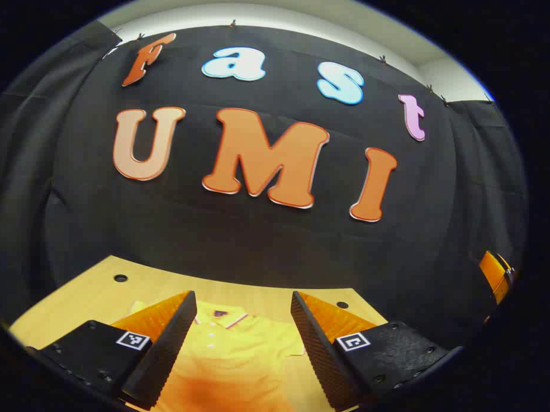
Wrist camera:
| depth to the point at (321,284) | 71cm |
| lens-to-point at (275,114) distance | 57cm |
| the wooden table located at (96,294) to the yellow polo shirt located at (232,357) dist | 46cm |
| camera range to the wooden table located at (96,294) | 32cm |
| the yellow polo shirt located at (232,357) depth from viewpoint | 31cm |
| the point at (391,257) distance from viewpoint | 72cm |
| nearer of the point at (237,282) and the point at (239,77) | The point at (239,77) |
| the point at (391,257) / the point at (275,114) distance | 81cm |
